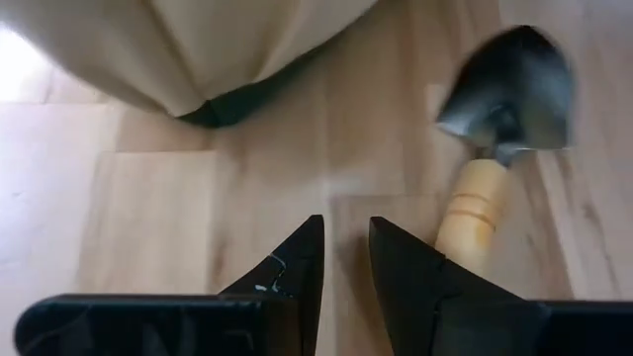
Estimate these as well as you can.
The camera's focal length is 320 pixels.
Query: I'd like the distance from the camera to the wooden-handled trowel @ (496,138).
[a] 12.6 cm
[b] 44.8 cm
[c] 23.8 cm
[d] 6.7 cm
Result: a
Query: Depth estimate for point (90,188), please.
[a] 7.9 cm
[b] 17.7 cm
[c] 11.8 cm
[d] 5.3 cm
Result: c
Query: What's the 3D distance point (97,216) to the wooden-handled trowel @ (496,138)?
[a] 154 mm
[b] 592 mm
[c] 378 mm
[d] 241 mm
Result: a
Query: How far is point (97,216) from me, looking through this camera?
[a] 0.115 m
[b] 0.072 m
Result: a
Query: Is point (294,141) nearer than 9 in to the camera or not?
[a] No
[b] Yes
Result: b
